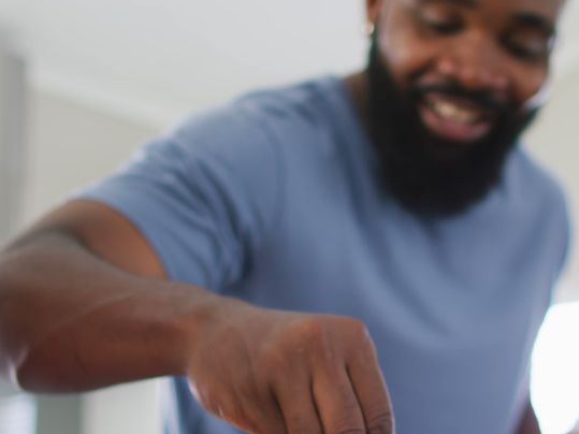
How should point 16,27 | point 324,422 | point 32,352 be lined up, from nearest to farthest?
point 324,422 → point 32,352 → point 16,27

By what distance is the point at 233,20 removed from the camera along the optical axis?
383cm

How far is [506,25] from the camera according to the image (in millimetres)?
1066

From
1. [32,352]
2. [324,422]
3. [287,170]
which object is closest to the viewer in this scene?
[324,422]

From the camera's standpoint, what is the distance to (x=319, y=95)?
3.82ft

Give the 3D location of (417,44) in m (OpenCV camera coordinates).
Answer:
(0.12, -0.17, 1.08)

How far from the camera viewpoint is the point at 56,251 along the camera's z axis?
2.57 ft

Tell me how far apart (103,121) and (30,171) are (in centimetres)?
37

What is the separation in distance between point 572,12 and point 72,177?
194 centimetres

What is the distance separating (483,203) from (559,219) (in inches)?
6.2

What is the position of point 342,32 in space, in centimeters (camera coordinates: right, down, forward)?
(19, -65, 396)

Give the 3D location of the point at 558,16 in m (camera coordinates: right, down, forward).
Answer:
(0.27, -0.20, 1.11)

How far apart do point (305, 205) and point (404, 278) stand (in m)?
0.14

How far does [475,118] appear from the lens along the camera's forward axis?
1.09 meters

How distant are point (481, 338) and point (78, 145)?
320 cm

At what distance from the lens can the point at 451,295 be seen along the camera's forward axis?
1.12 m

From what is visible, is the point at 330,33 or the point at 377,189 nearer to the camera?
the point at 377,189

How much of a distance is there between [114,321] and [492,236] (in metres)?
0.60

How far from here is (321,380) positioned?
21.0 inches

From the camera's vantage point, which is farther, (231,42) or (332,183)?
(231,42)

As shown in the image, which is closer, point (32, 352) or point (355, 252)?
point (32, 352)

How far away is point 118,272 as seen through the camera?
0.75 m

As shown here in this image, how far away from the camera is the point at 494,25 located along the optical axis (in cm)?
107
